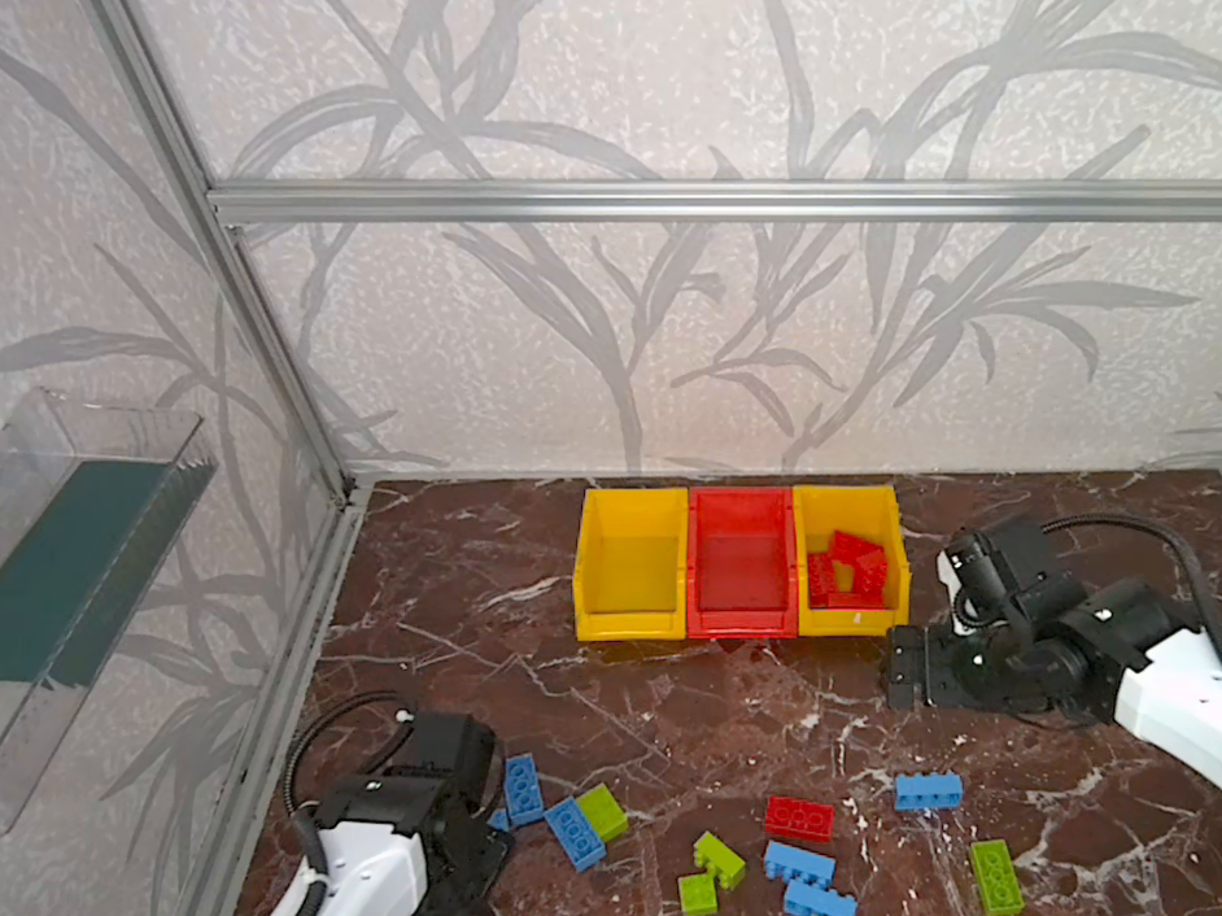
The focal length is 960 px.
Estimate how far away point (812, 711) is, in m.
1.016
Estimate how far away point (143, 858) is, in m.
0.892
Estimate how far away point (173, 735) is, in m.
0.935
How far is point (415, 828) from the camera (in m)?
0.579
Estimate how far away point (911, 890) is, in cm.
89.5
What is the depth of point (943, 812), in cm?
94.1
